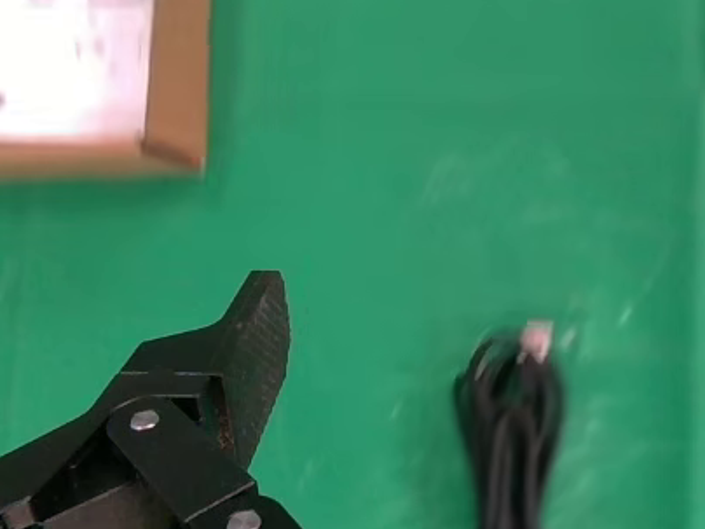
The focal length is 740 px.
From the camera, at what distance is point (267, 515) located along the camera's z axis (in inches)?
3.54

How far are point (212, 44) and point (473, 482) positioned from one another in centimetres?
24.0

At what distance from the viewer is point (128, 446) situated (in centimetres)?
10.5

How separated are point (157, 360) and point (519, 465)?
0.23 m

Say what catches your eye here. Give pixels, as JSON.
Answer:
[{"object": "data cable", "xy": [512, 451]}]

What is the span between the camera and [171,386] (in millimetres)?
121

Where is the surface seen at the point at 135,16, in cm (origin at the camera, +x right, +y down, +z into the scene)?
(-9.9, -11.7, 37.1)

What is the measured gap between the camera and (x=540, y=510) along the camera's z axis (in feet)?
1.04

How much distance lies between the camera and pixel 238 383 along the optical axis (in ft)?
0.43

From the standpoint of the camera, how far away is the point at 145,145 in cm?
33.9

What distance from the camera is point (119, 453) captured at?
10.8 cm

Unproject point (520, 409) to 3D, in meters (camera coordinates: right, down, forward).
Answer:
(0.074, 0.063, 0.316)

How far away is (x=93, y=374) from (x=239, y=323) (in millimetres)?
255

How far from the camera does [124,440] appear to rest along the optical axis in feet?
0.35
